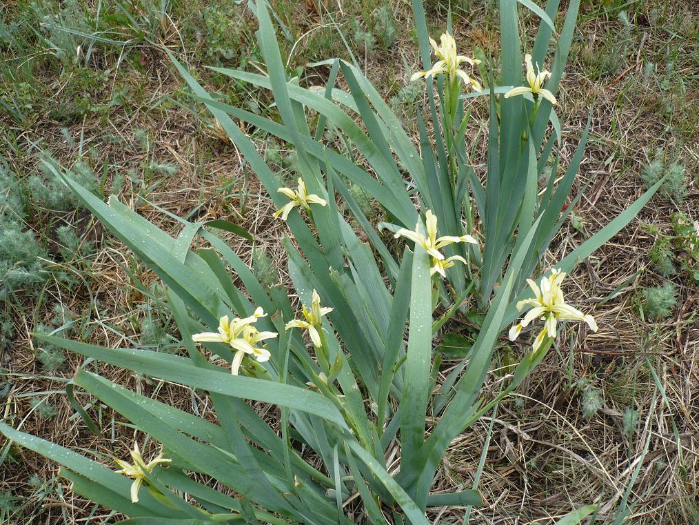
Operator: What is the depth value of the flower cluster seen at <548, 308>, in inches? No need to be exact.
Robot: 24 inches from the camera.
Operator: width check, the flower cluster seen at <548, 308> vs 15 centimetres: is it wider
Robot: Nope
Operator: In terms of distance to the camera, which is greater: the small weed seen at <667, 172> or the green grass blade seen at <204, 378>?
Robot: the small weed
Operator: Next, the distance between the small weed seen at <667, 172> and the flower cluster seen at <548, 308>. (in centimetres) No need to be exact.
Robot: About 36 centimetres, straight-line.
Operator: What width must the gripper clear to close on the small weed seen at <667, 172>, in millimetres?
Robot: Around 56 millimetres across.
